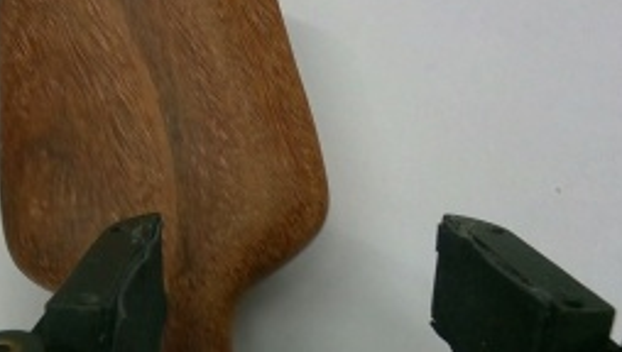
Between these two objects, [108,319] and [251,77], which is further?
[251,77]

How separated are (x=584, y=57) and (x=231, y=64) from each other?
15.3cm

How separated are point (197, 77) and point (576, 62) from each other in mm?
158

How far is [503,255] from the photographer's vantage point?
0.282 ft

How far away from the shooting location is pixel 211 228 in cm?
11.9

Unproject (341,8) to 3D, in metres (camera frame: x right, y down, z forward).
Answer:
(0.012, -0.069, 0.228)

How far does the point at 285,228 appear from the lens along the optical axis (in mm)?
126

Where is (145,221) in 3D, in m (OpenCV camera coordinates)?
(-0.029, 0.008, 0.089)

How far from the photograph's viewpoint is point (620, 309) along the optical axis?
16.2 centimetres

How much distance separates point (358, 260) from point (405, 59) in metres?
0.09

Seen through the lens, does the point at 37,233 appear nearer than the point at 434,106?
Yes

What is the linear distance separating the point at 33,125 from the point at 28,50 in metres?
0.02

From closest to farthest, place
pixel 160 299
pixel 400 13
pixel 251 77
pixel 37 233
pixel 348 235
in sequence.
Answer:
pixel 160 299 < pixel 37 233 < pixel 251 77 < pixel 348 235 < pixel 400 13

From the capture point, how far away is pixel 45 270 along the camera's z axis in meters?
0.12

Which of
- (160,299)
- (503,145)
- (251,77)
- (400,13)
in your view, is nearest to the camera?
(160,299)

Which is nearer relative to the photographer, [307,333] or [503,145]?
[307,333]

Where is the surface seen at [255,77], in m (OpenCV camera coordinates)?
(-0.015, -0.026, 0.144)

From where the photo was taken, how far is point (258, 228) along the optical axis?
0.12m

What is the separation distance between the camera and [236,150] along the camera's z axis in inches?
5.11

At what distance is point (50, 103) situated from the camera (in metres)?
0.13

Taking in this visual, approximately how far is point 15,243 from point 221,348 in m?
0.06

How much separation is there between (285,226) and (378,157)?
6.9 cm

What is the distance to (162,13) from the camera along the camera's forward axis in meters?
0.15
